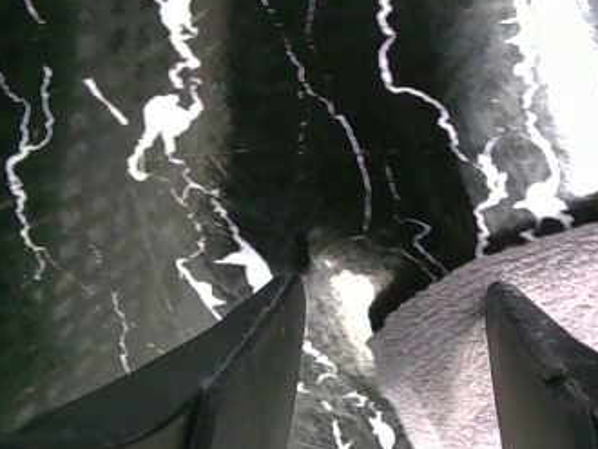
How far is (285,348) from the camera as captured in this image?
0.420ft

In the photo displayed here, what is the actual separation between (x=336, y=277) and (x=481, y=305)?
3.3cm

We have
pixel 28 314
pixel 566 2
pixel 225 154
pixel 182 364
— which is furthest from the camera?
pixel 28 314

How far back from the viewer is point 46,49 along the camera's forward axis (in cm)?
14.6

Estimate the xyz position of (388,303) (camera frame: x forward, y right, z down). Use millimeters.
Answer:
(161, 21, 18)

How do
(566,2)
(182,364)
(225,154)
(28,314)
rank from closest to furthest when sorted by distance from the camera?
(182,364) < (566,2) < (225,154) < (28,314)

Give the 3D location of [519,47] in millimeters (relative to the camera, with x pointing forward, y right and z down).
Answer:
(134, 43, -35)

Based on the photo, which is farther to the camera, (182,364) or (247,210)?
(247,210)

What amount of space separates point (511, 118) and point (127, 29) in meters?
0.08

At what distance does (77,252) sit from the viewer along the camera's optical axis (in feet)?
0.54

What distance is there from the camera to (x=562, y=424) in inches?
3.06

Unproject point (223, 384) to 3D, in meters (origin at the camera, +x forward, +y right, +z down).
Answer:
(0.089, -0.009, 0.020)

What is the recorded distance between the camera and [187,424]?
7.7 cm

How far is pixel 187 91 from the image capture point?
0.15 meters

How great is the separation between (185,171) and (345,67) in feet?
0.13

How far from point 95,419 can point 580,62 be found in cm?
10.9

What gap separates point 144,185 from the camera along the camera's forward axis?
15.6cm

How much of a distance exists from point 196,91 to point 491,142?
6.1cm

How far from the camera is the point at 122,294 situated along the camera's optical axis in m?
0.17

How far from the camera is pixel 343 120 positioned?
0.14 metres

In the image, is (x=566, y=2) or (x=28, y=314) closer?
(x=566, y=2)
